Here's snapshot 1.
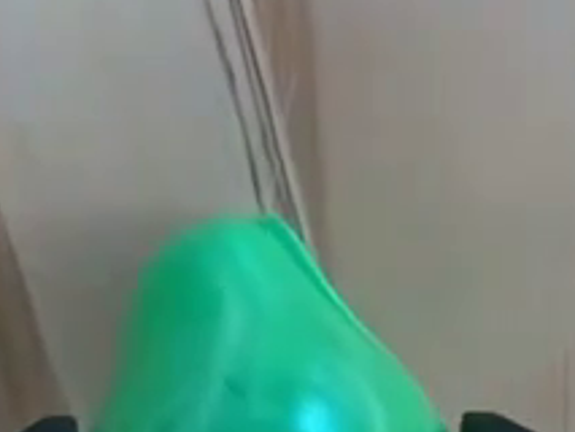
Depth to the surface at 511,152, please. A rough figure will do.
13 centimeters
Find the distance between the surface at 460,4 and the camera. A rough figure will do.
13 centimeters
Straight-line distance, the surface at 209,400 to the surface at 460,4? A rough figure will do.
7 centimeters
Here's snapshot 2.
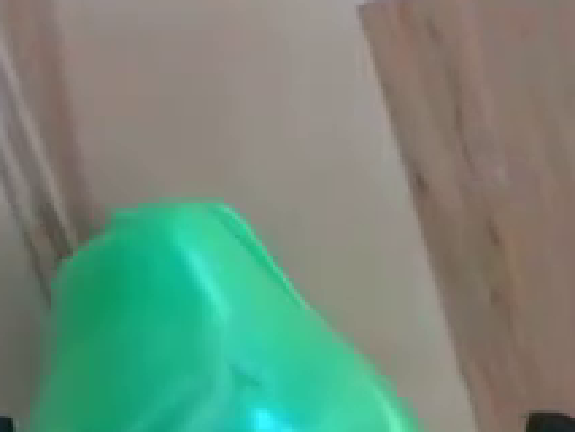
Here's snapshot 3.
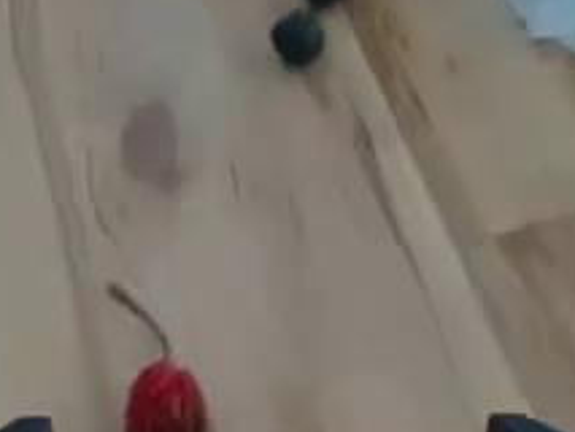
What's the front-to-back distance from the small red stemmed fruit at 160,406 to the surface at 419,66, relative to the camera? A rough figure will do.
7 centimeters
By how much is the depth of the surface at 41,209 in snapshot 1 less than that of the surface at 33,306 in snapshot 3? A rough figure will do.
9 centimeters
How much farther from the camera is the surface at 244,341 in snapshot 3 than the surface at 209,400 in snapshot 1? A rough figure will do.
12 centimeters
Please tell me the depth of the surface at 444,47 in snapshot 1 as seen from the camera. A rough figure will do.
13 centimeters
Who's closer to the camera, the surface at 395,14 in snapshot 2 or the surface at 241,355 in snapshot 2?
the surface at 241,355 in snapshot 2
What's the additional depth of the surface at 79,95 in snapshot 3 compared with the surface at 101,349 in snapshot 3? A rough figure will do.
5 centimeters
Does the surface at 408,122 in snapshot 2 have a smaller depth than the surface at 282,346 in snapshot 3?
yes
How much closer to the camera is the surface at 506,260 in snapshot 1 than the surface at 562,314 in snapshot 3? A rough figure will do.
8 centimeters
